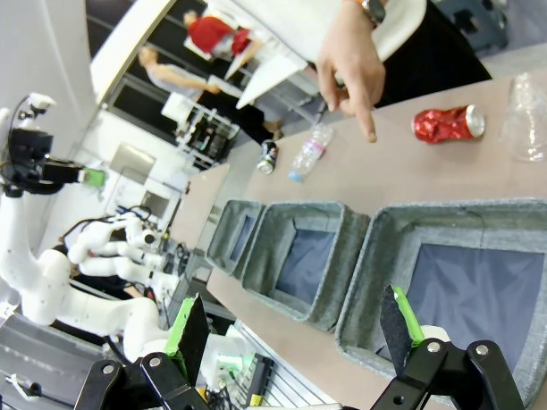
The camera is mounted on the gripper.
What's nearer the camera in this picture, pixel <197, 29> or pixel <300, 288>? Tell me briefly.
Between pixel <197, 29> and pixel <300, 288>, the one that comes first in depth is pixel <300, 288>.
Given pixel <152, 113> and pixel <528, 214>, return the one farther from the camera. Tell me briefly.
Of pixel <152, 113> and pixel <528, 214>, the camera is farther from pixel <152, 113>.
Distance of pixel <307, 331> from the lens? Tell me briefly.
The estimated depth of pixel <307, 331> from the camera is 23.8 inches.
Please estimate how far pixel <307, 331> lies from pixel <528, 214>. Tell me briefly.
The segment joining pixel <307, 331> and pixel <528, 214> has a length of 17.9 inches.
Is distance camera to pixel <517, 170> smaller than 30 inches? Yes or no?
Yes
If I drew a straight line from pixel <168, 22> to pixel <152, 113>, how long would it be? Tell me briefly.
The 3D distance between pixel <168, 22> and pixel <152, 113> comes to 78.6 inches.
